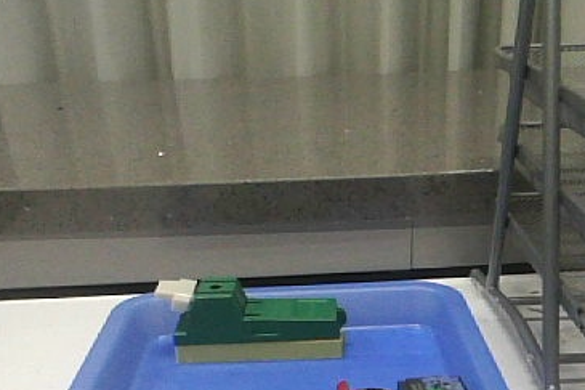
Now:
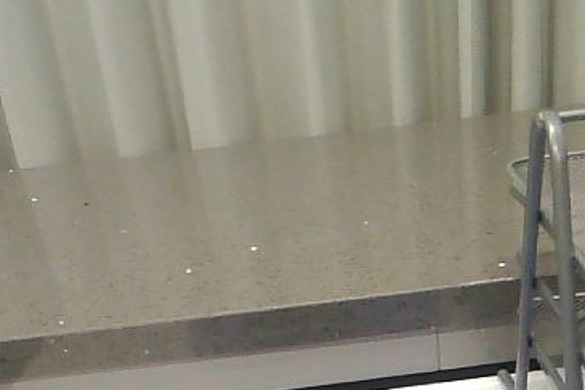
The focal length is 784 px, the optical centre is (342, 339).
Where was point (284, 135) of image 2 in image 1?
[268, 73]
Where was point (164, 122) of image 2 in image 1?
[147, 50]
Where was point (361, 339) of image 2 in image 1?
[334, 225]
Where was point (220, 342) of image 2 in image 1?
[189, 215]
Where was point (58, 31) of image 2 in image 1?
out of view
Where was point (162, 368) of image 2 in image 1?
[127, 239]
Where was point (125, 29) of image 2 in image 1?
out of view
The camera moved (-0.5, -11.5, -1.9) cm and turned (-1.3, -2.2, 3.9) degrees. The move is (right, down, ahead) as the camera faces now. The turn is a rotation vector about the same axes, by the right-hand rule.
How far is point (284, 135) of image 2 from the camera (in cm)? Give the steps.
In image 1: (268, 73)
Lens distortion: small
Corrected for the turn = (268, 73) rotated by (1.3, 2.2, -3.9) degrees = (279, 59)
Disparity in y = 59 − 135 = -76 px
Pixels from centre = 59 − 339 = -280 px
Depth = (focal length × move down − pixels from centre × move ahead) ÷ disparity = (784 × (-11.5) − (-280) × (-1.9)) ÷ (-76) = (-9016 − 532) ÷ (-76) = -9548 ÷ (-76) = 125.6 cm
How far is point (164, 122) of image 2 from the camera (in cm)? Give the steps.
In image 1: (147, 50)
Lens distortion: small
Corrected for the turn = (147, 50) rotated by (1.3, 2.2, -3.9) degrees = (157, 45)
Disparity in y = 45 − 122 = -77 px
Pixels from centre = 45 − 339 = -294 px
Depth = (focal length × move down − pixels from centre × move ahead) ÷ disparity = (784 × (-11.5) − (-294) × (-1.9)) ÷ (-77) = (-9016 − 558.6) ÷ (-77) = -9574.6 ÷ (-77) = 124.3 cm
